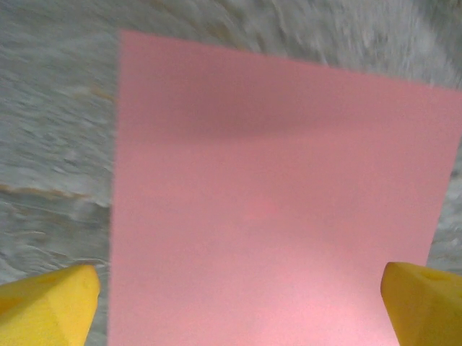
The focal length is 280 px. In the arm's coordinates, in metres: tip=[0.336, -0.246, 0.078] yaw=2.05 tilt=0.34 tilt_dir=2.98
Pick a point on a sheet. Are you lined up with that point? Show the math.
Sheet: at (274, 194)
Spot straight below the gripper: (215, 219)
Error right in the image ~ 0.033 m
Error up in the image ~ 0.011 m
Image right, in the arm's axes = (cos(yaw), sin(yaw)) = (cos(2.05), sin(2.05)) = (-0.461, 0.887)
Image up, in the arm's axes = (-sin(yaw), cos(yaw)) = (-0.887, -0.461)
Move = error right * image right + error up * image up = 0.033 * (-0.461, 0.887) + 0.011 * (-0.887, -0.461) = (-0.025, 0.024) m
Goal = tip + move = (0.336, -0.246) + (-0.025, 0.024) = (0.311, -0.222) m
Length of the move = sqrt((-0.025)**2 + 0.024**2) = 0.035 m
Lined up (within 0.02 m)? 0.035 >= 0.02, so no
